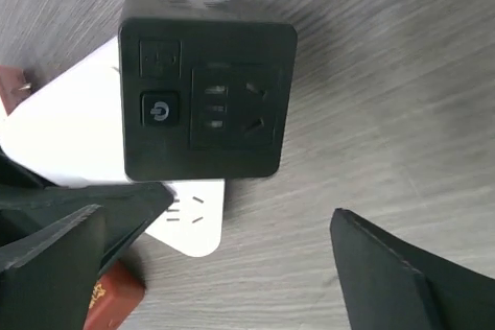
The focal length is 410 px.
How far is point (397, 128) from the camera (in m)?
0.18
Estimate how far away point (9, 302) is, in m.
0.08
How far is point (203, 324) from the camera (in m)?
0.32
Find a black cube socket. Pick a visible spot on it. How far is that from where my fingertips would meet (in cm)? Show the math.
Where the fingertips would meet: at (216, 214), depth ~ 14.9 cm
Black cube socket: at (207, 65), depth ~ 13.2 cm
Ahead = object depth - fingertip depth = 13.2 - 14.9 = -1.7 cm
Right of the fingertips ~ -0.3 cm
Down from the fingertips ~ -5.0 cm
Straight-line distance = sqrt(ahead**2 + right**2 + down**2) = sqrt((-1.7)**2 + (-0.3)**2 + (-5.0)**2) = 5.3 cm
